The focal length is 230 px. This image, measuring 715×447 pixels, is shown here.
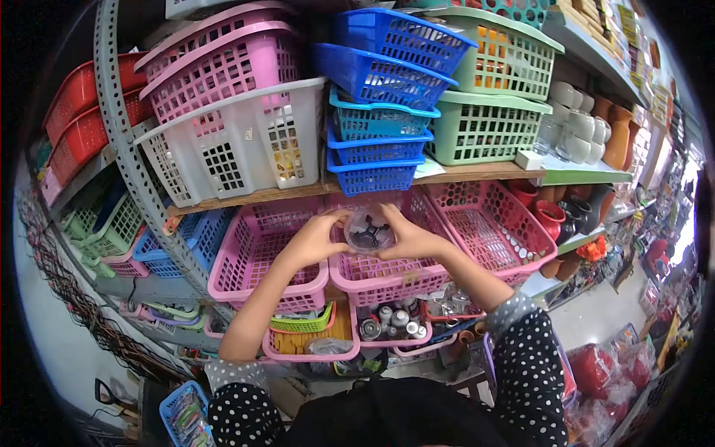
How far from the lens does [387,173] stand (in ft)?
1.000

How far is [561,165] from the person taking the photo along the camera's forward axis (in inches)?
17.73

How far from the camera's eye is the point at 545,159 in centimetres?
47.1

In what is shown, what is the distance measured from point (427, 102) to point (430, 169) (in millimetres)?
150

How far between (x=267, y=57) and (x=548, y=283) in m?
1.563

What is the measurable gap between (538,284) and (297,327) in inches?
50.36

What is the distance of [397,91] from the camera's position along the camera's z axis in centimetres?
21.3

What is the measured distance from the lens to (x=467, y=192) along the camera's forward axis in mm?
822

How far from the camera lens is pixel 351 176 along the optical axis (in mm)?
301

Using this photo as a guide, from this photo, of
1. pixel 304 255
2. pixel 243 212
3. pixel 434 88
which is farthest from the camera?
pixel 243 212

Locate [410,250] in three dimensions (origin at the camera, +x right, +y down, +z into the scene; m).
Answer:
(0.076, 0.045, 0.358)

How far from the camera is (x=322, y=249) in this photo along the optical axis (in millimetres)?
370

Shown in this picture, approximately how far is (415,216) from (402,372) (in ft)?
3.759

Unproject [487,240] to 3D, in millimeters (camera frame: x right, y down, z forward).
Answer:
(433, 64, 710)

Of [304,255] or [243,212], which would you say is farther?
[243,212]

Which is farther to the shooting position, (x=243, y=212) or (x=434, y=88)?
(x=243, y=212)

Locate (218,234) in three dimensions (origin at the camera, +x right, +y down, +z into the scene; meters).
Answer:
(-0.467, 0.041, 0.631)

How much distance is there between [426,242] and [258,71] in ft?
1.193

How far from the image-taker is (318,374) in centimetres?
102.3

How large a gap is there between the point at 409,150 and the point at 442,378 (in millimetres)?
1580

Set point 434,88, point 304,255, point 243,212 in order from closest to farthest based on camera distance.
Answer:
point 434,88
point 304,255
point 243,212

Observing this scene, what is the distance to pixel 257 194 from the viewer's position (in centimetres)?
35.5
